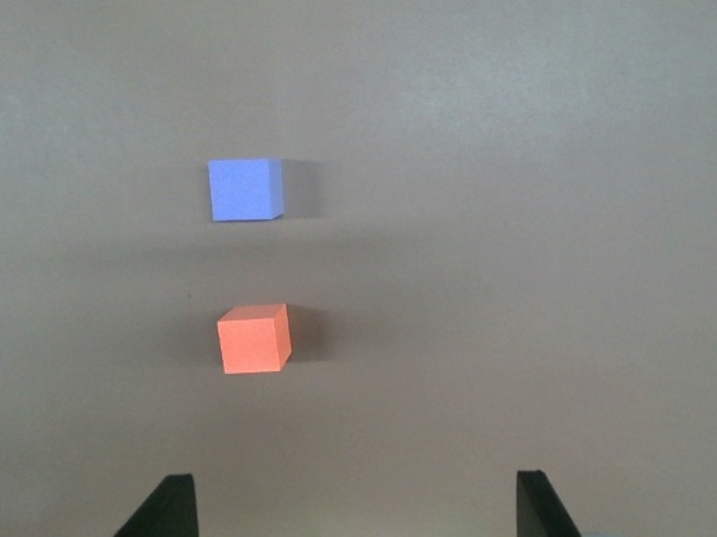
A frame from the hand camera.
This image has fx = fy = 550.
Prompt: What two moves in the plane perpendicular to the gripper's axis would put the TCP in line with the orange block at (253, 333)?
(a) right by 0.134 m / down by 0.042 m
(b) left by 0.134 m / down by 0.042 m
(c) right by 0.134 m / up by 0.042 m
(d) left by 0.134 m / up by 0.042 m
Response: (b) left by 0.134 m / down by 0.042 m

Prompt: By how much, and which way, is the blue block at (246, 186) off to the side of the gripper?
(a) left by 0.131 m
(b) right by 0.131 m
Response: (a) left by 0.131 m

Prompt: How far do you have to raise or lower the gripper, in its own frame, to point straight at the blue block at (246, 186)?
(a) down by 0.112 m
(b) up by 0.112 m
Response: (b) up by 0.112 m

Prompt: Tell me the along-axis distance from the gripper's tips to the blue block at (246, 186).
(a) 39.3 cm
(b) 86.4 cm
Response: (a) 39.3 cm

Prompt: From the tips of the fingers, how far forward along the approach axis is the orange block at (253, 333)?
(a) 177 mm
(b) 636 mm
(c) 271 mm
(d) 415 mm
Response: (d) 415 mm

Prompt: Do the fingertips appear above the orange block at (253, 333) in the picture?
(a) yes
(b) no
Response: (b) no

